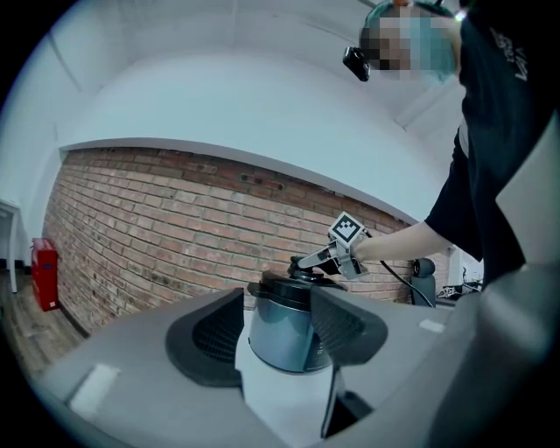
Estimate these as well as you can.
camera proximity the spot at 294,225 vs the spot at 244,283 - the spot at 244,283
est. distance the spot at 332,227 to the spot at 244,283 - 46.3 cm
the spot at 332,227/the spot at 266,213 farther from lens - the spot at 266,213
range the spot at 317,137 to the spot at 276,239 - 58.7 cm
